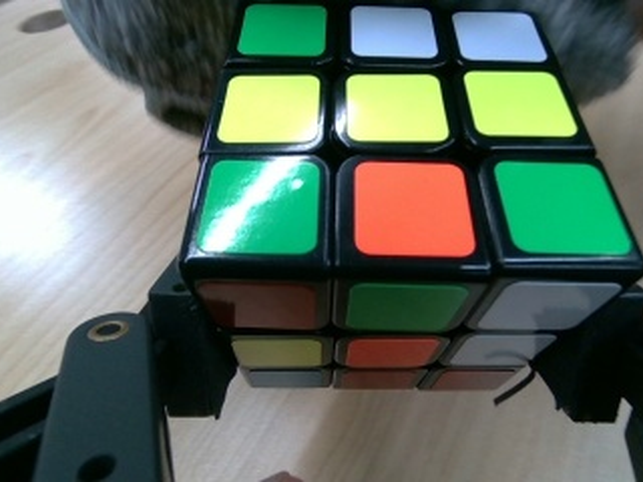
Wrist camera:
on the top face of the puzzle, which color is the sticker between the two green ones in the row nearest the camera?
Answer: The sticker between the two green ones is orange-red.
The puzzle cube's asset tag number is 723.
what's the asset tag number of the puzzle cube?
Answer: It's 723.
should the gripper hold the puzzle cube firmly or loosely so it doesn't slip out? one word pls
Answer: Firmly
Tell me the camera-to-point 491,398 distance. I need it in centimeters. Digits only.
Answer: 14.1
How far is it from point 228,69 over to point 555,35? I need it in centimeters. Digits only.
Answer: 7.6
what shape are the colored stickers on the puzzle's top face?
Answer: They're squares with slightly rounded corners.
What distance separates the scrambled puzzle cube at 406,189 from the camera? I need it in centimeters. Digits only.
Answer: 6.6
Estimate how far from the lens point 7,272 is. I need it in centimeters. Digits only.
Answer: 19.5
